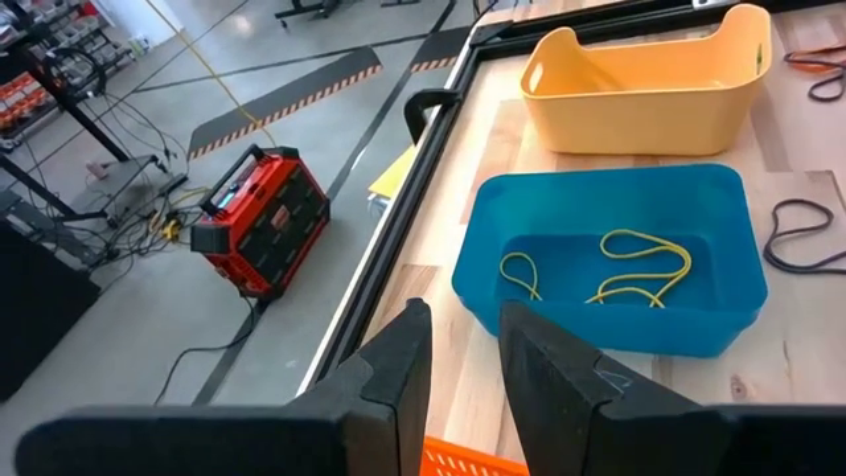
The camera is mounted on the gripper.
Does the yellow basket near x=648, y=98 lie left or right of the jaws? right
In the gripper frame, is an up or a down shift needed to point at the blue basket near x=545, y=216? down
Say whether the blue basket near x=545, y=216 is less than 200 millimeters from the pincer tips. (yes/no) no
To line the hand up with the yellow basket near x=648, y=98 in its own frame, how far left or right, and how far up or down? right by 175 millimeters, up by 47 millimeters
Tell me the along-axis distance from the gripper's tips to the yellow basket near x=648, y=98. 281 millimeters
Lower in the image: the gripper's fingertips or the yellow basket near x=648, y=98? the gripper's fingertips
